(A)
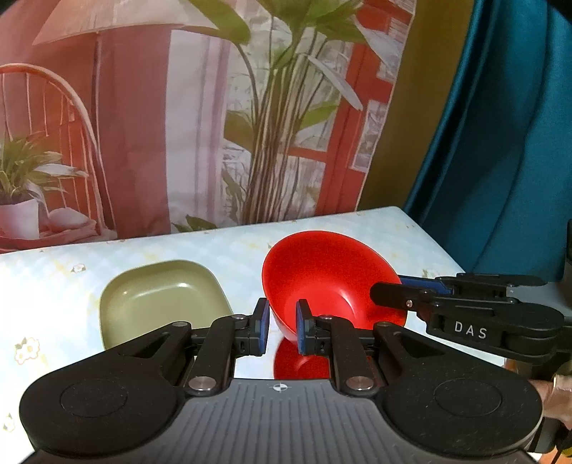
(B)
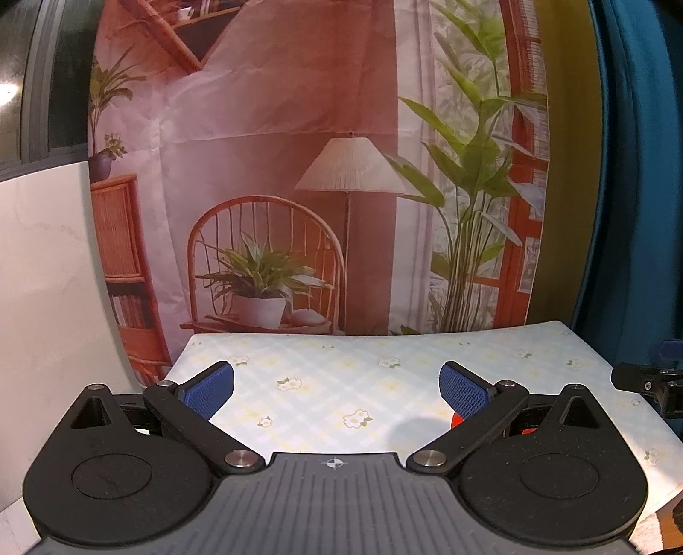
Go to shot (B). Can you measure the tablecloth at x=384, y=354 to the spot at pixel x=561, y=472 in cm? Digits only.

62

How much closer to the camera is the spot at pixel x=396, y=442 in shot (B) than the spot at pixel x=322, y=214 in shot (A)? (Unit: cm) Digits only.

12

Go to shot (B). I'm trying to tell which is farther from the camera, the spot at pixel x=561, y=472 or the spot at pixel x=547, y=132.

spot at pixel x=547, y=132

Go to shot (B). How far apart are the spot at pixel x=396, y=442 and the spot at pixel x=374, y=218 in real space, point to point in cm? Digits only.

48

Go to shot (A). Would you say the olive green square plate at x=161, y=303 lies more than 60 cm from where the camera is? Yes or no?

no

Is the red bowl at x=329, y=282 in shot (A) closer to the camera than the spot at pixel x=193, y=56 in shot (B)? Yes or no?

yes

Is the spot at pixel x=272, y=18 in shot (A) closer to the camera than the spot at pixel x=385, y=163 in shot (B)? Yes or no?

yes

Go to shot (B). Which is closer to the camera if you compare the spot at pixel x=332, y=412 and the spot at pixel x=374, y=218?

spot at pixel x=332, y=412

